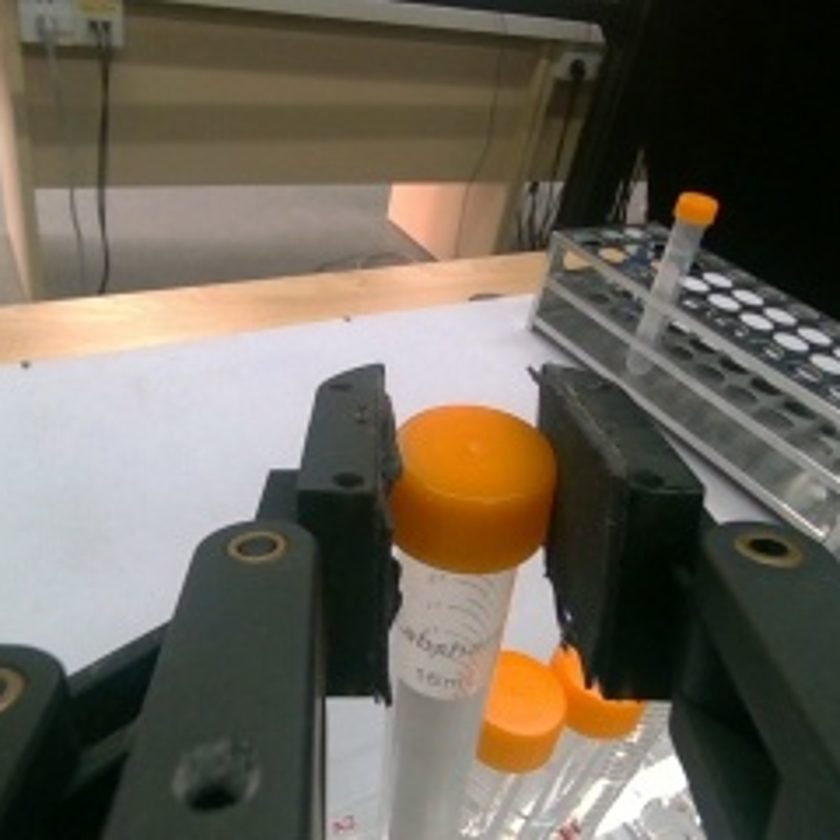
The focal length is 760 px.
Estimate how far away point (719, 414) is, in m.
0.425
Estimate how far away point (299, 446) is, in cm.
39.6
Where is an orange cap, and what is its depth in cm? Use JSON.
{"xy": [474, 488], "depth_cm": 9.4}
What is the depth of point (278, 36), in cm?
150.0
